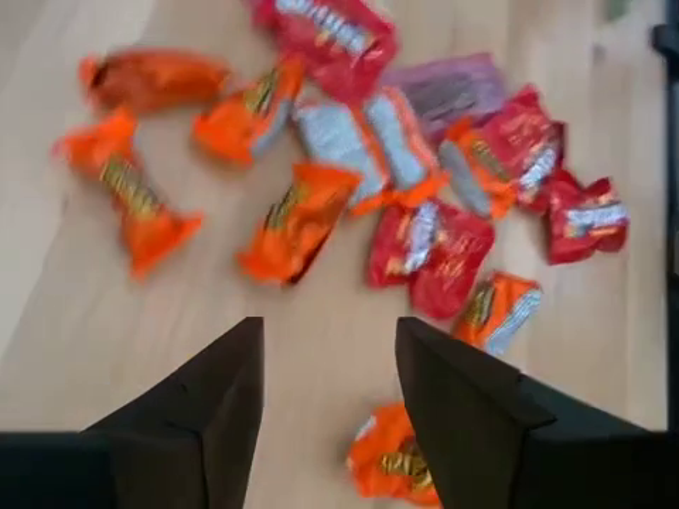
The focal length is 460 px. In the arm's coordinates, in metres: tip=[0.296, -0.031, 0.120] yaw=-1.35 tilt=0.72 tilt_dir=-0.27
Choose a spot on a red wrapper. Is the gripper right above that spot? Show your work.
Red wrapper: at (589, 212)
Where the gripper would land: (218, 362)
Error right in the image ~ 0.249 m
Error up in the image ~ 0.103 m
Image right, in the arm's axes = (cos(yaw), sin(yaw)) = (cos(-1.35), sin(-1.35)) = (0.219, -0.976)
Image up, in the arm's axes = (-sin(yaw), cos(yaw)) = (0.976, 0.219)
Move = error right * image right + error up * image up = 0.249 * (0.219, -0.976) + 0.103 * (0.976, 0.219) = (0.155, -0.220) m
New position = tip + move = (0.296, -0.031) + (0.155, -0.220) = (0.451, -0.251) m
Distance to move = sqrt(0.155**2 + (-0.220)**2) = 0.269 m
Lined up (within 0.02 m)? 0.269 >= 0.02, so no
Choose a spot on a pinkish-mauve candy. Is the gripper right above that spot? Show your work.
Pinkish-mauve candy: at (453, 86)
Where the gripper would land: (218, 362)
Error right in the image ~ 0.151 m
Error up in the image ~ 0.185 m
Image right, in the arm's axes = (cos(yaw), sin(yaw)) = (cos(-1.35), sin(-1.35)) = (0.219, -0.976)
Image up, in the arm's axes = (-sin(yaw), cos(yaw)) = (0.976, 0.219)
Move = error right * image right + error up * image up = 0.151 * (0.219, -0.976) + 0.185 * (0.976, 0.219) = (0.214, -0.107) m
New position = tip + move = (0.296, -0.031) + (0.214, -0.107) = (0.510, -0.138) m
Distance to move = sqrt(0.214**2 + (-0.107)**2) = 0.239 m
Lined up (within 0.02 m)? 0.239 >= 0.02, so no
